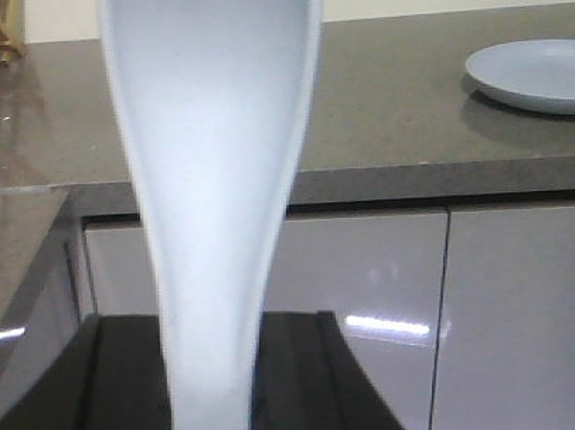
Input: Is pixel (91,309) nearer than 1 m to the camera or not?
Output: Yes
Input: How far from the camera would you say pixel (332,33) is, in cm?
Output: 119.0 cm
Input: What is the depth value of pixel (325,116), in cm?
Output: 86.2 cm
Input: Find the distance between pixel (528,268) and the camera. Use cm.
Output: 81.8 cm
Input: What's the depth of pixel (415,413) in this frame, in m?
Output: 0.916 m
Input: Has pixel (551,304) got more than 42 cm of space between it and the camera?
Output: Yes
